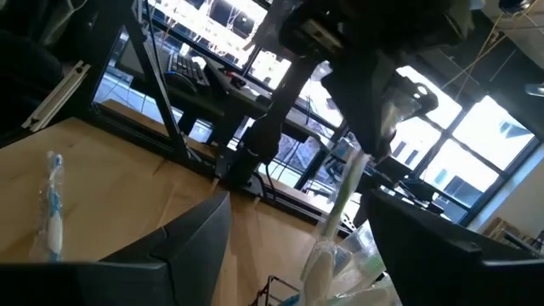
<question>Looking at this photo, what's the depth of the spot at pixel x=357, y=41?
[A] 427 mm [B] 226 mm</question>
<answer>B</answer>
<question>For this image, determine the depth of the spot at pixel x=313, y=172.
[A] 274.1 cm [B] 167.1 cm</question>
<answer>A</answer>
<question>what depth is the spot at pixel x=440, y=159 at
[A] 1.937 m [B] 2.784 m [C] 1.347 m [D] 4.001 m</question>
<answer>D</answer>
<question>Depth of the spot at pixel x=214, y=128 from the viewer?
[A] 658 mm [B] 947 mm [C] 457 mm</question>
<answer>B</answer>
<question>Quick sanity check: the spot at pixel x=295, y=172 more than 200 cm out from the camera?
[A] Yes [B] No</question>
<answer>A</answer>
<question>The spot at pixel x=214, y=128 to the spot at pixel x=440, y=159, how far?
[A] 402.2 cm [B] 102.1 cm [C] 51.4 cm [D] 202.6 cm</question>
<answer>A</answer>
